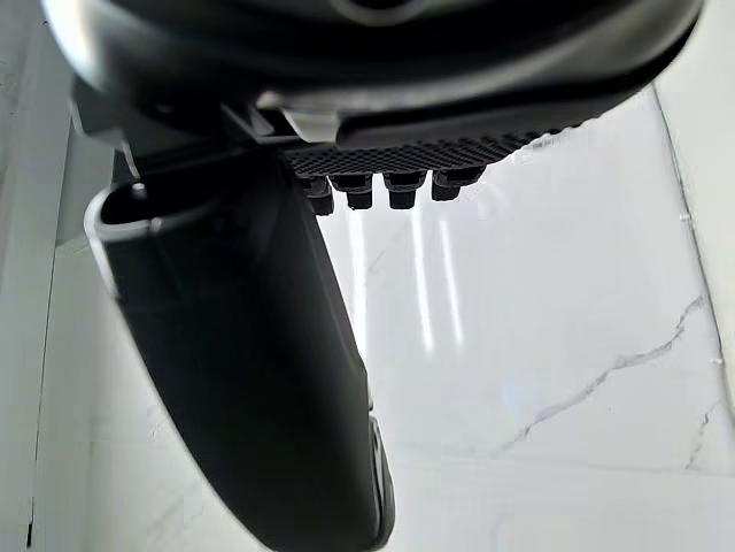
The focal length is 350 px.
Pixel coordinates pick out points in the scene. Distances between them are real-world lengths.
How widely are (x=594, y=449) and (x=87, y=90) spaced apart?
28.23 inches

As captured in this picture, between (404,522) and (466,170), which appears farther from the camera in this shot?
(404,522)

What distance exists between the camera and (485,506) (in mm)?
633

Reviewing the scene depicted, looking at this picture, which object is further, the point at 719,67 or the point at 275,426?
the point at 719,67

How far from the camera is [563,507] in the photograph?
569mm

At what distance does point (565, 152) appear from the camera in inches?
26.25

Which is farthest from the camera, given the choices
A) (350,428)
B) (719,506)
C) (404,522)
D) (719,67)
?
(404,522)

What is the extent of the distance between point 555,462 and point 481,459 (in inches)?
4.95

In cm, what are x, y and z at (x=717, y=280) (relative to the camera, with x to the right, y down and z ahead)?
(49.0, 0.1, 48.8)

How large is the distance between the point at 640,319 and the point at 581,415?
7.29 inches

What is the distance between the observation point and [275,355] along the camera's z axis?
56 millimetres

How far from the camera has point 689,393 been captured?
51.2 centimetres

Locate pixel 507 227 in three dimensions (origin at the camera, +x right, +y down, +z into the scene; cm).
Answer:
(26.6, -10.5, 69.8)

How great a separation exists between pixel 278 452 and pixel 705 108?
0.64 meters

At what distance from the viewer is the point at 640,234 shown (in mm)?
582

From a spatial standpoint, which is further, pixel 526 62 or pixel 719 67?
pixel 719 67

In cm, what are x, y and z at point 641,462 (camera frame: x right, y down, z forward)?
(41.0, 28.2, 52.6)

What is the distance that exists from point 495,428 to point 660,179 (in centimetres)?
51.9

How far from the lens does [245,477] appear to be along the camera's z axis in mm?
61

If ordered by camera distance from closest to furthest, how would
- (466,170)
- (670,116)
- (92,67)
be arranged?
(92,67), (466,170), (670,116)

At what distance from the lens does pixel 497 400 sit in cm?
65.1

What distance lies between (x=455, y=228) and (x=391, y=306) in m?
0.23

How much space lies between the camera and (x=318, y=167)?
0.259 ft
